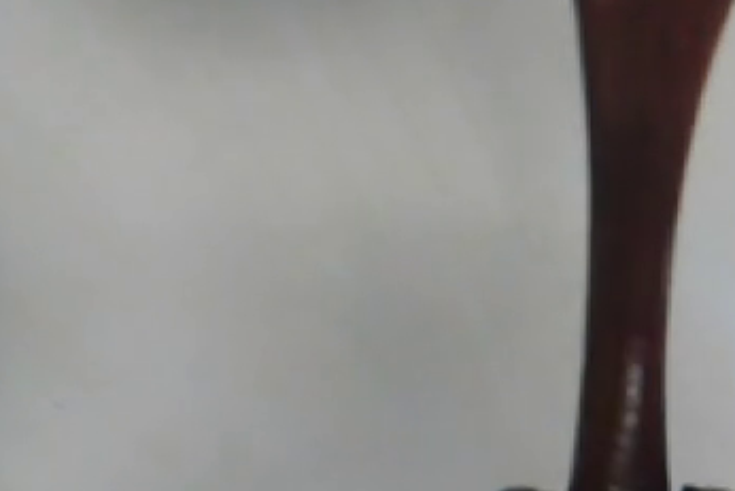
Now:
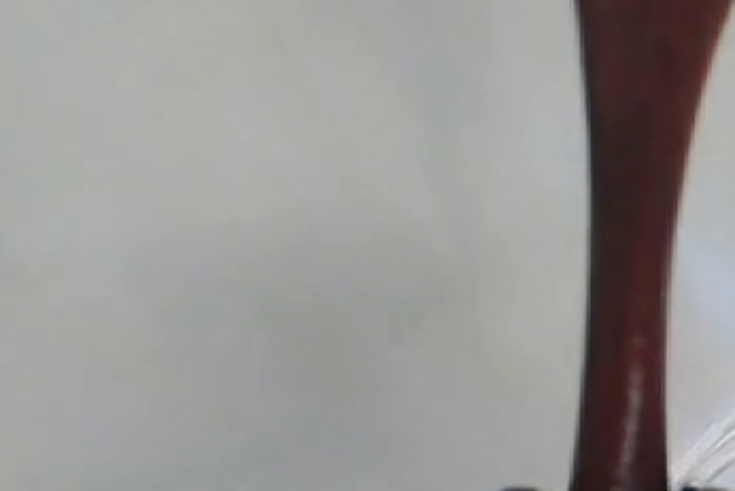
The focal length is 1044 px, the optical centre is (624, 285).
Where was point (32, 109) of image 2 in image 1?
[114, 234]
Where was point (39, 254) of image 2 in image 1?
[108, 357]
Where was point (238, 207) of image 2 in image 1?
[299, 316]
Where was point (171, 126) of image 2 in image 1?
[242, 247]
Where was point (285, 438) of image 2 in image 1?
out of view
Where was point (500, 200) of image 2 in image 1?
[553, 309]
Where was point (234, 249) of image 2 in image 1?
[292, 353]
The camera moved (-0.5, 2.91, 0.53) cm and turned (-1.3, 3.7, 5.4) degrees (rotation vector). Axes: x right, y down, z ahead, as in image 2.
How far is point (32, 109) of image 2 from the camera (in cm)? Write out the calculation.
In image 1: (114, 234)
Lens distortion: too large to triangulate
Estimated depth ≈ 20.2 cm
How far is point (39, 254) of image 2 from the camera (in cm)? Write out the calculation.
In image 1: (108, 357)
Lens distortion: small
Without the rotation = (108, 357) rotated by (1.3, -3.7, -5.4) degrees = (31, 388)
Shift in y = 388 - 254 = 134 px
Pixels from centre = 388 - 285 = 103 px
Depth = (focal length · move down - pixels from centre · move ahead) / shift = (1044 · 2.91 - 103 · 0.53) / 134 = (3038.04 - 54.59) / 134 = 2983.45 / 134 = 22.3 cm
